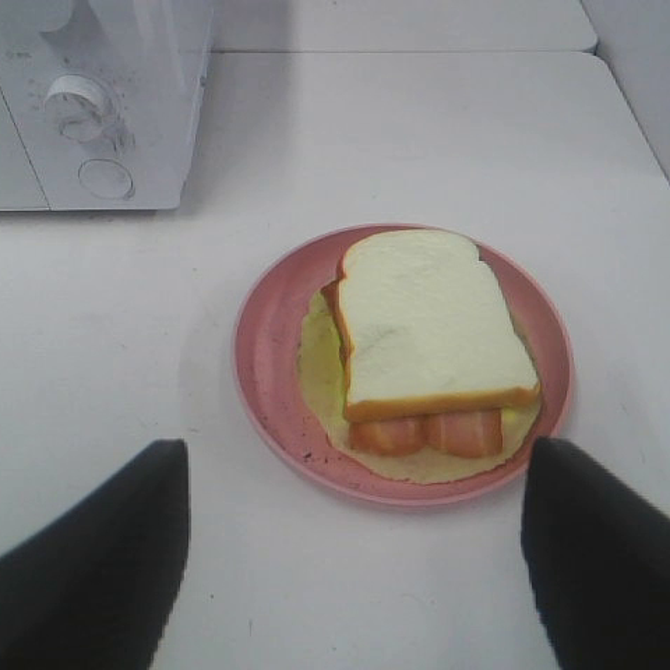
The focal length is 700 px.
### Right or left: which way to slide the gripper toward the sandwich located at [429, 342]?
right

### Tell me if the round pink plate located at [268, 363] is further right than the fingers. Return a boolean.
False

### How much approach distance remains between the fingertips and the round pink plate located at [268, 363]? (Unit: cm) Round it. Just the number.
30

